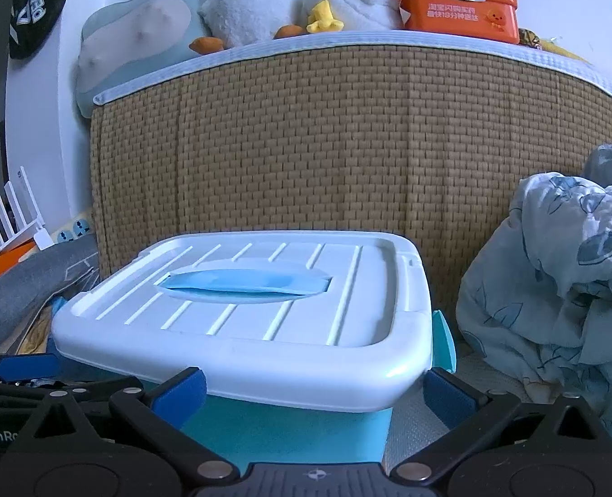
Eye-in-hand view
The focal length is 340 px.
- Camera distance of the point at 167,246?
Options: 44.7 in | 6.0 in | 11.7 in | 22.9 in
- 11.7 in
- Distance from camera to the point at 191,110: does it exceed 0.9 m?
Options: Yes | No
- No
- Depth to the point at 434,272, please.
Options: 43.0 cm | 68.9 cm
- 43.0 cm
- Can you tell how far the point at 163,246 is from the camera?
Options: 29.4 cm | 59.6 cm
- 29.4 cm
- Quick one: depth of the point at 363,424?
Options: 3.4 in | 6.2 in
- 6.2 in
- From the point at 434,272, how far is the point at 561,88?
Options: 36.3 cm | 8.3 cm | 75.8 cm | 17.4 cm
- 36.3 cm
